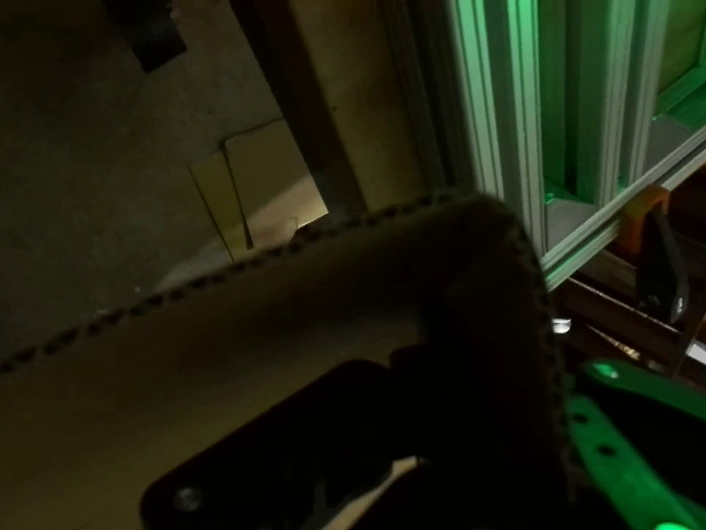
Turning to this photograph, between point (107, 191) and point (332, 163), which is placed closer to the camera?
point (332, 163)

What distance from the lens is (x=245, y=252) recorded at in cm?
116.7

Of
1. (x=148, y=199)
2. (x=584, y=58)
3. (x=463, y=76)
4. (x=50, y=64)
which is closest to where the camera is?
(x=463, y=76)

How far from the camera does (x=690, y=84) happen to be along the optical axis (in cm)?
32.0

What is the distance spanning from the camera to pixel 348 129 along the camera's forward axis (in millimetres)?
207

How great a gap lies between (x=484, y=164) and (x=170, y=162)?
2.842 feet

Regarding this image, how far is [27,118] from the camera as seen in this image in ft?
2.726

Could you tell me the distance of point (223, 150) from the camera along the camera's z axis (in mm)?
1022

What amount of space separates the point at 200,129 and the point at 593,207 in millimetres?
832

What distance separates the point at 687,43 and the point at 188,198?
883 mm

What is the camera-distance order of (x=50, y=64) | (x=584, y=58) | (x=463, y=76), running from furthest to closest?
1. (x=50, y=64)
2. (x=584, y=58)
3. (x=463, y=76)

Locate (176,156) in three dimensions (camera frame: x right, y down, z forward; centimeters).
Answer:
(-32.0, -19.6, 98.0)

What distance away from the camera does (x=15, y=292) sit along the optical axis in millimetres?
953

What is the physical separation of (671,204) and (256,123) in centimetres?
80.6

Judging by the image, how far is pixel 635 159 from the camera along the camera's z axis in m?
0.278

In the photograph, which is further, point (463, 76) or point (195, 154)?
point (195, 154)

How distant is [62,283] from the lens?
0.990m

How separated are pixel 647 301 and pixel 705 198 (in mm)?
777

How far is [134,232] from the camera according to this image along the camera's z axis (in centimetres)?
101.4

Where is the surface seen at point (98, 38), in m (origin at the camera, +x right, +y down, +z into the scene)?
(-0.386, -0.343, 0.823)

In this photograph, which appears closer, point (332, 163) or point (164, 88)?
point (332, 163)

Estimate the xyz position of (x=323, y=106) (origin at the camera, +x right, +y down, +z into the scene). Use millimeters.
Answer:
(-11, -58, 199)

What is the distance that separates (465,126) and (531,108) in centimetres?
3.5
